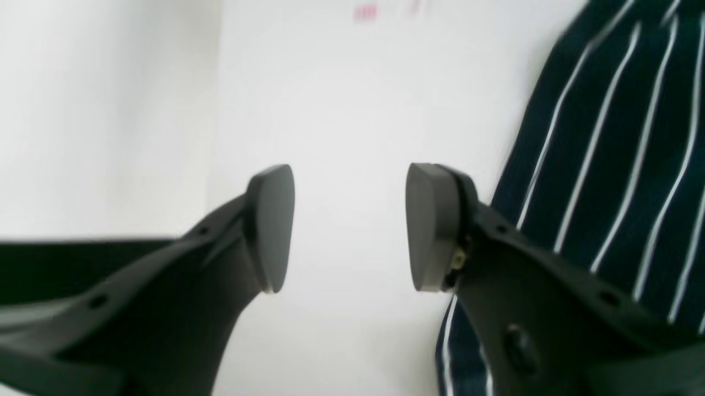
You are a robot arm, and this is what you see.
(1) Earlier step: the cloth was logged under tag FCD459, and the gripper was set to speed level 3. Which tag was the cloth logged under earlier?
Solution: The cloth was logged under tag FCD459.
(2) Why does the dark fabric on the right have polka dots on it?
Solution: It doesn't have polka dots; it has thin, light stripes.
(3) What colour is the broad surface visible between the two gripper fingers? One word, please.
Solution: White
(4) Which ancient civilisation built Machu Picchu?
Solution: The Inca
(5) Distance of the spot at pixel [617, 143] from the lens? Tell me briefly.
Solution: It's roughly 20.2 centimetres from the lens.
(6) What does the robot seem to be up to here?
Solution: Probably handling or folding cloth
